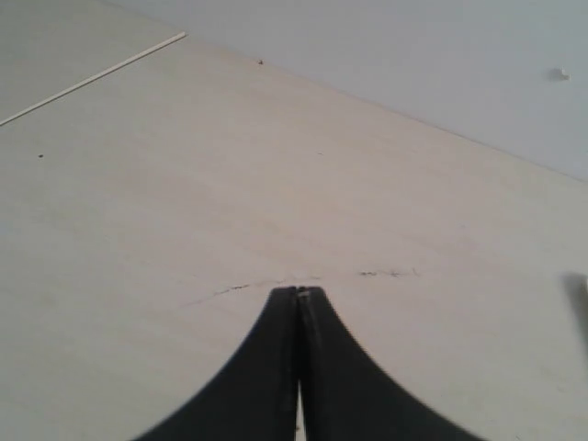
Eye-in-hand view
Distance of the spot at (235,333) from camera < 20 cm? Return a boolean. false
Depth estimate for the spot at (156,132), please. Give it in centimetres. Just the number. 45.8
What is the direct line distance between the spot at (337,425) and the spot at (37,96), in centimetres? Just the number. 49.1
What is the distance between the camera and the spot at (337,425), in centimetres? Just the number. 6.1
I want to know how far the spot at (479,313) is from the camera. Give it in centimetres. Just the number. 36.6
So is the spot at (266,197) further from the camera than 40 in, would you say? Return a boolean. false
